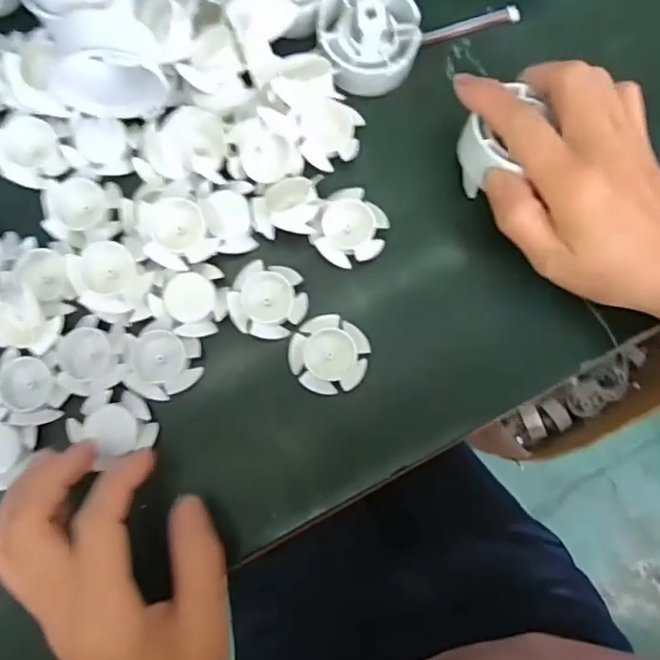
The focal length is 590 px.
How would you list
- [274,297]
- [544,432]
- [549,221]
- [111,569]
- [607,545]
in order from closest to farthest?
[111,569], [549,221], [274,297], [544,432], [607,545]

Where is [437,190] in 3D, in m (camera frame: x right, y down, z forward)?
(0.061, -0.079, 0.337)

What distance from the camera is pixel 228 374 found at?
31.9cm

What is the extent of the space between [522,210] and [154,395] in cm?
21.0

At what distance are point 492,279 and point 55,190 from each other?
9.56 inches

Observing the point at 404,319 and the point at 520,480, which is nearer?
the point at 404,319

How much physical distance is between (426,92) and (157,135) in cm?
15.3

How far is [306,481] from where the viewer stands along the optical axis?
31.8cm

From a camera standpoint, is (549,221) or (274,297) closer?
(549,221)

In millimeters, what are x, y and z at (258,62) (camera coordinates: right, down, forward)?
(-36, -135, 303)

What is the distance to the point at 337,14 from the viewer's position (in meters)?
0.330

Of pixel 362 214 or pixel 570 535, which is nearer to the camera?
pixel 362 214

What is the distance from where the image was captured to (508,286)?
328 mm

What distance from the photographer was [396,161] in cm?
34.1

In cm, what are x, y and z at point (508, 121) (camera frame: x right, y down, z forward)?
(8.7, -10.1, 29.1)

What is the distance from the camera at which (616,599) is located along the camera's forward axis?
104.6 cm

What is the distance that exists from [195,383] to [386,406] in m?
0.106

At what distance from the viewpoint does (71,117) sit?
0.326m

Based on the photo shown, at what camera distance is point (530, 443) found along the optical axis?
856mm

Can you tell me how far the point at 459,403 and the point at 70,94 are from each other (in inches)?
10.24

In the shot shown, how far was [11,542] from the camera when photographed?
0.239 metres

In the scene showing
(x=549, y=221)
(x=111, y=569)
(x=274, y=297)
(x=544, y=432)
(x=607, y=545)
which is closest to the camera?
(x=111, y=569)

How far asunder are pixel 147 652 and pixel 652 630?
1.107 m
